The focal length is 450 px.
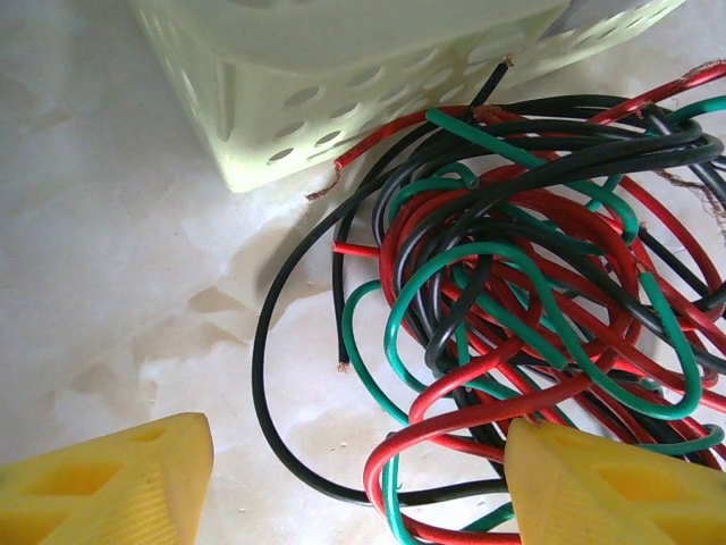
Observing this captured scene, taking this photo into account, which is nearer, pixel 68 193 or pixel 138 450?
pixel 138 450

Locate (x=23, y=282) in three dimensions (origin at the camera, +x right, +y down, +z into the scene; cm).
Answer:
(-9.0, 0.2, 11.9)

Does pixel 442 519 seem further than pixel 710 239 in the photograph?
No

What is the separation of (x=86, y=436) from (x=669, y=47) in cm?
27.2

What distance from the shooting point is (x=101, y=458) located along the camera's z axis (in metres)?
0.071

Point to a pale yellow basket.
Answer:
(340, 68)

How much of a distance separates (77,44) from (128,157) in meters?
0.038

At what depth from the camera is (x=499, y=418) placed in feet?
0.270

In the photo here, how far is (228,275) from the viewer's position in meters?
0.133

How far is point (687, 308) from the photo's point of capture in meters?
0.103

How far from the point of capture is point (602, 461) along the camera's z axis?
0.071 m

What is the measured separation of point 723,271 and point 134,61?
237 mm

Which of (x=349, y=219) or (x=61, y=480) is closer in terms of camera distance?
(x=61, y=480)

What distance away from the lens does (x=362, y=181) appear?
14.8 centimetres

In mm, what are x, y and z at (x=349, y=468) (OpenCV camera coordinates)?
(-2, 57, 132)

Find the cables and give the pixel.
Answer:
(522, 284)

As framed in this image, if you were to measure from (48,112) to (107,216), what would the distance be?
0.035m

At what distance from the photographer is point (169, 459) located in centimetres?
7.5

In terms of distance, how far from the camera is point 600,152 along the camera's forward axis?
89 millimetres
